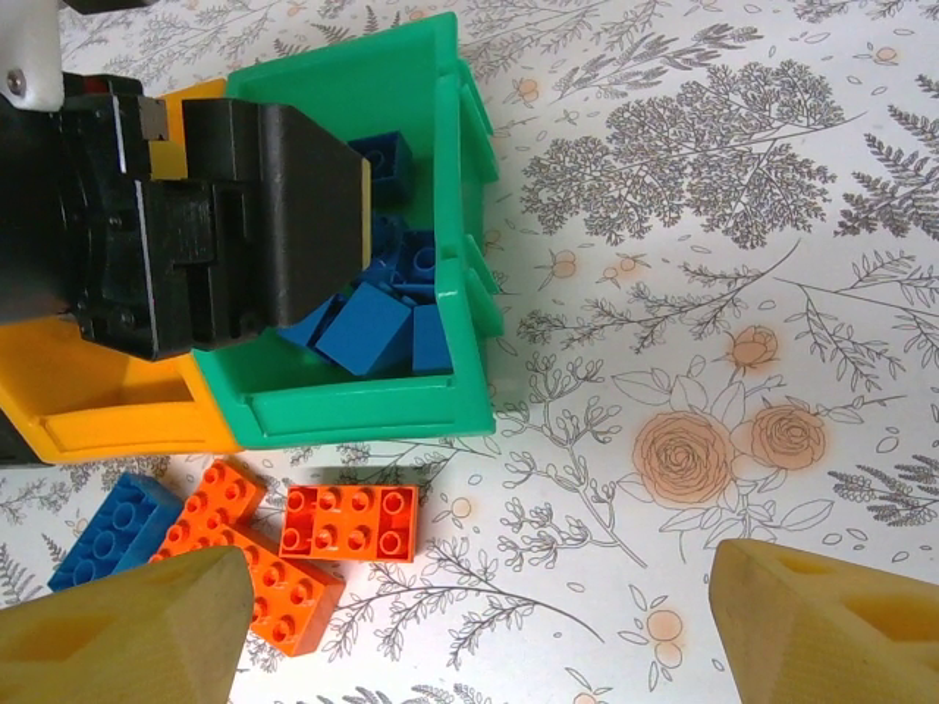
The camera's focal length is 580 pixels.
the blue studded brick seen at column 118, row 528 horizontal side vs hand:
left
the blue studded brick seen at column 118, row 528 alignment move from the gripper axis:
0.175 metres to the left, then 0.126 metres down
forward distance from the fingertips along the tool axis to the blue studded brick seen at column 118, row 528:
0.148 metres
